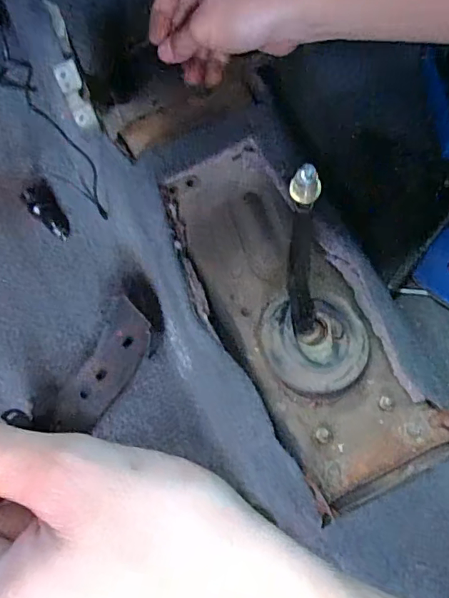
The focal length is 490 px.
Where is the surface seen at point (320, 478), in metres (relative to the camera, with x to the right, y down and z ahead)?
(0.081, 0.153, 0.411)

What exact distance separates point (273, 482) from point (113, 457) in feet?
1.003

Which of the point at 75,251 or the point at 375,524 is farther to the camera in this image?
the point at 75,251

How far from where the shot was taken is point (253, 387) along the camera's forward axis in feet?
1.439

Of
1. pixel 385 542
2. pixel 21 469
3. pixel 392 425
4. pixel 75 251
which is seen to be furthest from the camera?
pixel 75 251

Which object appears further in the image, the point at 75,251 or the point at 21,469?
the point at 75,251

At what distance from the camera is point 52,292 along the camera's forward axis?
636 millimetres

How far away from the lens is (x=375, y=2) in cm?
36.6

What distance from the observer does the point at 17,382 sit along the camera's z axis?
585mm

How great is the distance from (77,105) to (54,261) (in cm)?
25.9

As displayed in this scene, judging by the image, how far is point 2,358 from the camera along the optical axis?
23.64 inches

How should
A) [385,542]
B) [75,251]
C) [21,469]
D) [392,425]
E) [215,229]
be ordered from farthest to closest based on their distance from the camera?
1. [75,251]
2. [215,229]
3. [392,425]
4. [385,542]
5. [21,469]

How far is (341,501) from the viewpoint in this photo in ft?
1.314

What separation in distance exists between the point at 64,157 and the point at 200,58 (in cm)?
27.2

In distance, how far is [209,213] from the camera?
532 millimetres

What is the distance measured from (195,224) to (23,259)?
0.271m

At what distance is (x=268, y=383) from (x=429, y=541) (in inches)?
7.24

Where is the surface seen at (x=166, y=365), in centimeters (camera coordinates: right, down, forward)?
(-6.7, 7.7, 57.2)

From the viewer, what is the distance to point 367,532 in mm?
390

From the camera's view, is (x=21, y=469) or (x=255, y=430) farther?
(x=255, y=430)

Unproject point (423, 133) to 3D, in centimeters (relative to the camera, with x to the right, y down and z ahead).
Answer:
(25.6, -21.2, 63.9)

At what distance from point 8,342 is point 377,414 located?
1.446 feet

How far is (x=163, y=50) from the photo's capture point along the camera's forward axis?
456 millimetres
